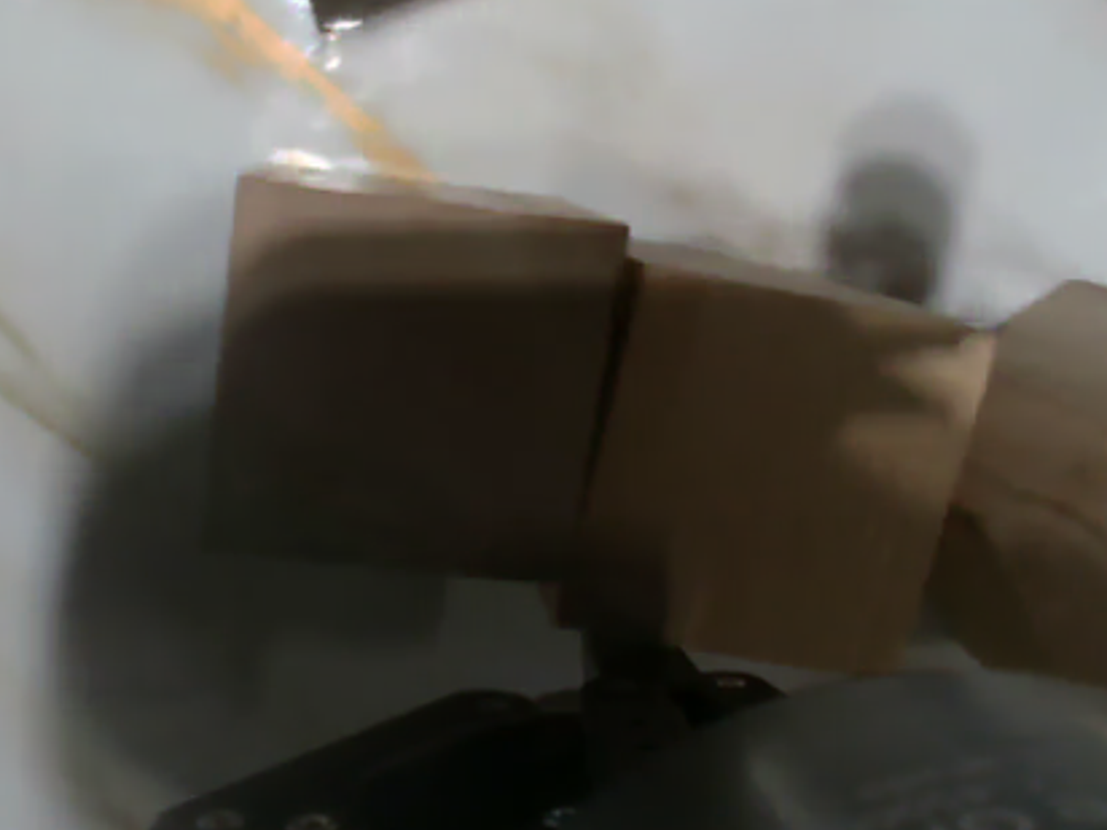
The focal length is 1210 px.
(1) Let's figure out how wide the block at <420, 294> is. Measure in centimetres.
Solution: Width-wise, the block at <420, 294> comes in at 5.7cm.
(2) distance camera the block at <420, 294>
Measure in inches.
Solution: Measured from the camera, the block at <420, 294> is 7.0in away.
